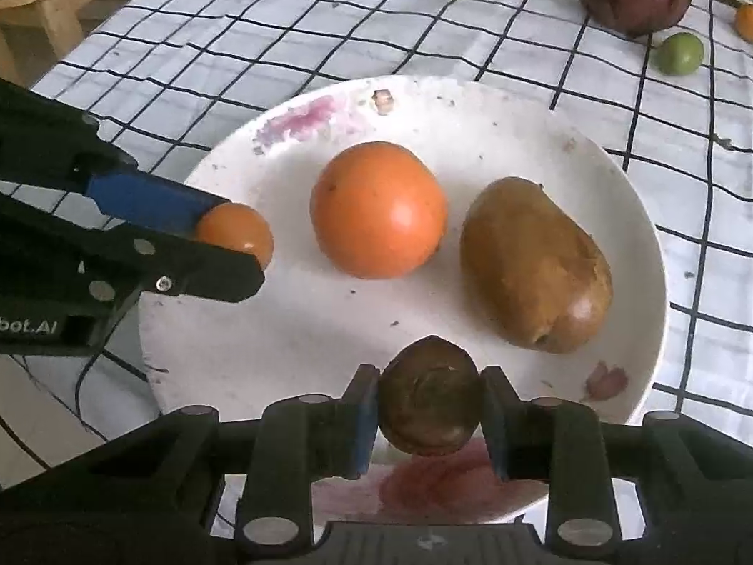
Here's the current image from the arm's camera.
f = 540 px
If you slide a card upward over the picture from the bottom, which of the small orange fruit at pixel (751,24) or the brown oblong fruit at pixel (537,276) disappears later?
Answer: The small orange fruit.
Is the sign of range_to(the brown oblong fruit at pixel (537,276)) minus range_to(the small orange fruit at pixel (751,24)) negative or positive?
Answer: Negative.
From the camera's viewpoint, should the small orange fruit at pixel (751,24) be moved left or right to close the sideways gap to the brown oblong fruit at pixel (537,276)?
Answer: Left.
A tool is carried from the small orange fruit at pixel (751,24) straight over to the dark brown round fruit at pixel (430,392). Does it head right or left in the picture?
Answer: Left.
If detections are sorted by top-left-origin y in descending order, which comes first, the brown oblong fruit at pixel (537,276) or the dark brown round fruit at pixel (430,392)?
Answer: The dark brown round fruit.
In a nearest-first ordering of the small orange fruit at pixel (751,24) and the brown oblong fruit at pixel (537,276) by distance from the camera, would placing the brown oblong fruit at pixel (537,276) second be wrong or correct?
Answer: Wrong.
